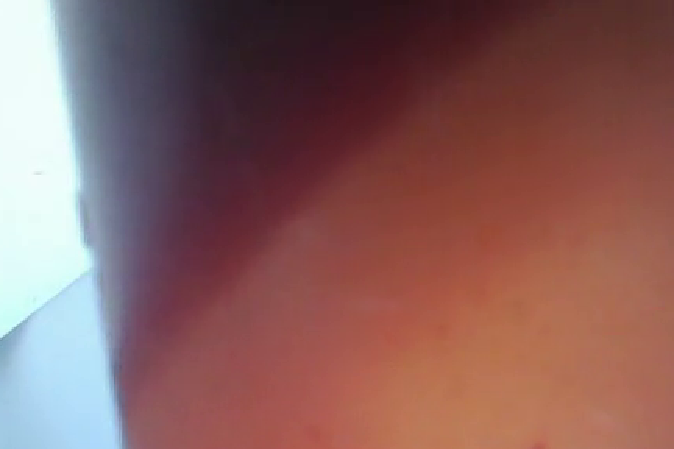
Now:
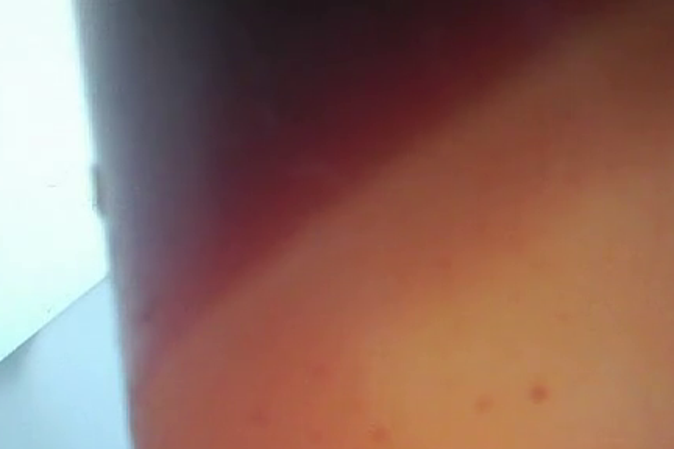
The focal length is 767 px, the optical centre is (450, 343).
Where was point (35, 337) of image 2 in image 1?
[22, 326]
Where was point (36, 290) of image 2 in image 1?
[23, 280]
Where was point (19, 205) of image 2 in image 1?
[4, 193]
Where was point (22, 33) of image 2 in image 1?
[5, 17]
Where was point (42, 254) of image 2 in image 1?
[29, 244]
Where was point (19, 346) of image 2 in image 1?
[6, 335]
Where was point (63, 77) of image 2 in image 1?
[47, 62]
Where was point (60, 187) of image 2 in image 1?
[45, 175]
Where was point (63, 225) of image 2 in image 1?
[49, 214]
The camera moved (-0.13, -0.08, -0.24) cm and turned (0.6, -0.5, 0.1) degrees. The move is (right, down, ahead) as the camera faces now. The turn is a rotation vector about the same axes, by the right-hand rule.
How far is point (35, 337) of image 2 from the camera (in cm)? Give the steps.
In image 1: (22, 326)
Lens distortion: small
With the camera's turn undone = (22, 326) rotated by (-0.6, 0.5, -0.1) degrees = (31, 335)
Disparity in x = 31 - 35 = -4 px, too small to triangulate
Estimated depth ≈ 66.6 cm
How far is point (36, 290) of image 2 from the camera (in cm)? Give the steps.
In image 1: (23, 280)
Lens distortion: small
With the camera's turn undone = (23, 280) rotated by (-0.6, 0.5, -0.1) degrees = (32, 289)
Disparity in x = 32 - 36 = -4 px, too small to triangulate
Estimated depth ≈ 56.7 cm
